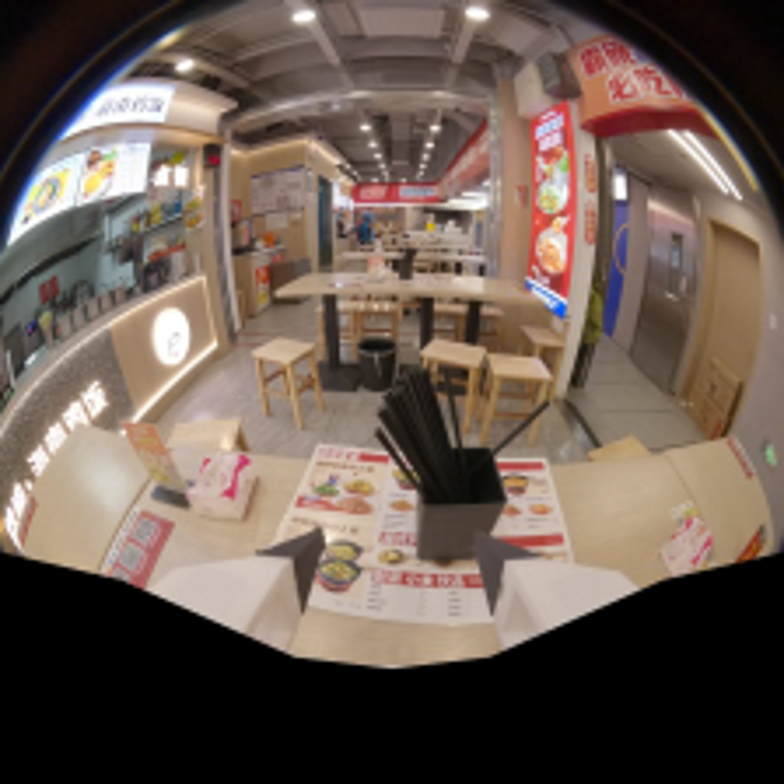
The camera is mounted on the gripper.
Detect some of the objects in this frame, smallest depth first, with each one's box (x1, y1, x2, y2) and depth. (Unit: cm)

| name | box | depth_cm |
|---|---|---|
| pink tissue pack | [186, 452, 256, 522] | 38.5 |
| paper menu | [276, 444, 570, 626] | 41.9 |
| wooden stool | [480, 354, 553, 444] | 154.4 |
| menu display screen | [525, 102, 578, 318] | 155.2 |
| wooden stool | [420, 340, 486, 434] | 159.9 |
| wooden stool | [252, 340, 322, 430] | 166.6 |
| wooden stool | [518, 326, 564, 402] | 185.1 |
| black trash bin | [357, 340, 396, 392] | 194.6 |
| long wooden table | [276, 273, 539, 392] | 210.4 |
| wooden stool | [480, 304, 504, 350] | 244.0 |

